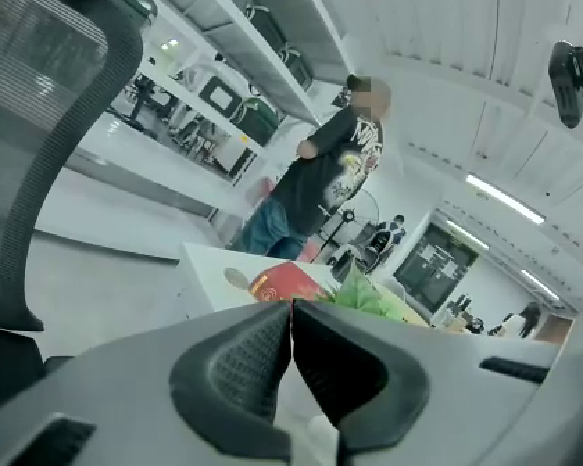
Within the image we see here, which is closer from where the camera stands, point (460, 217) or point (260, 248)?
point (260, 248)

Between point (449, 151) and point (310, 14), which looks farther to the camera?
point (449, 151)

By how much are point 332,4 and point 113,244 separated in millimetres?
2780

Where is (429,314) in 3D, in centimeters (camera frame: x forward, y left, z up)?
(466.6, -338.8, -212.9)

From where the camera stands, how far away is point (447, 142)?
8.695 ft

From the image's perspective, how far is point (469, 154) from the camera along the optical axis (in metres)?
2.497

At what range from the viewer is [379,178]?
447.3 cm

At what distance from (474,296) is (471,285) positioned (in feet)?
0.909

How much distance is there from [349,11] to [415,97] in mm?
1504

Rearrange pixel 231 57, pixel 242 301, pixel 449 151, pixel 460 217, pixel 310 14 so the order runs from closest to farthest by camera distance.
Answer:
1. pixel 242 301
2. pixel 310 14
3. pixel 231 57
4. pixel 449 151
5. pixel 460 217

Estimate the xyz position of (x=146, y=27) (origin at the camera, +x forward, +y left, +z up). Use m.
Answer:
(0.539, 0.662, 0.883)

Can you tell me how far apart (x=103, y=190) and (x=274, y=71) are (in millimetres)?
1476

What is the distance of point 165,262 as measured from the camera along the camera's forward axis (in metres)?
1.371

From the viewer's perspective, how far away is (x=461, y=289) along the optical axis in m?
4.375

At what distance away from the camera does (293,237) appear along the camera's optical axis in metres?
1.092

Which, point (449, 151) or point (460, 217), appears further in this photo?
point (460, 217)

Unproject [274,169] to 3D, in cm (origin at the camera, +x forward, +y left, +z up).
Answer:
(195.5, 16.9, 60.8)

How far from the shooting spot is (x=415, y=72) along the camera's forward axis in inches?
66.44

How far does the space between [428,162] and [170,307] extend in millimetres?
4305

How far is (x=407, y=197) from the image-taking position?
4259 mm

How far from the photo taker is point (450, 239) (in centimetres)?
452.4

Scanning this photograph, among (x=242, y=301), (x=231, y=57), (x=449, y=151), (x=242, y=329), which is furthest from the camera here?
(x=449, y=151)

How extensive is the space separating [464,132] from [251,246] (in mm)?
3137
